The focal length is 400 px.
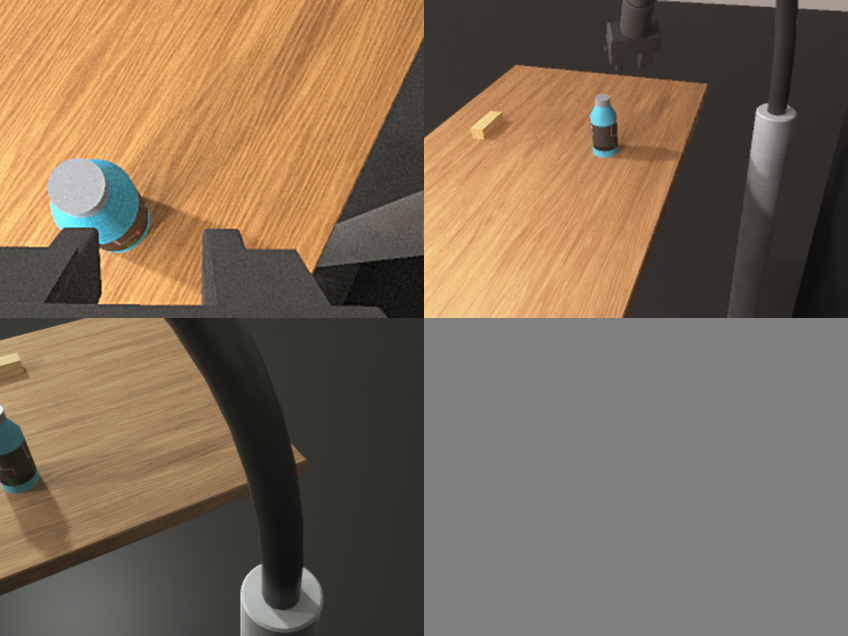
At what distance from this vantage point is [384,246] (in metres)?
0.653

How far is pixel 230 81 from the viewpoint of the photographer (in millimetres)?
364

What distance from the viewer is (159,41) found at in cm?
37.2

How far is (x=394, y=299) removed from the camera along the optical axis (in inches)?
37.19

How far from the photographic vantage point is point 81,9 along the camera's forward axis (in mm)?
378

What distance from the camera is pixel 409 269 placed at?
954 mm

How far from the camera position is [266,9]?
387mm

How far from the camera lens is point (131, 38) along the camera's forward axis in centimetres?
37.2

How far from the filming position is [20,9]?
375 mm
